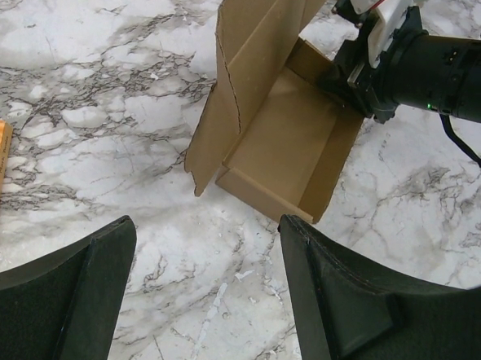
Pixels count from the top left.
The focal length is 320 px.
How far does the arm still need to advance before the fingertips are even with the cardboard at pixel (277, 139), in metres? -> 0.19 m
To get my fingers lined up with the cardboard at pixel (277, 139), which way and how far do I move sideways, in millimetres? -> 70 mm to the right
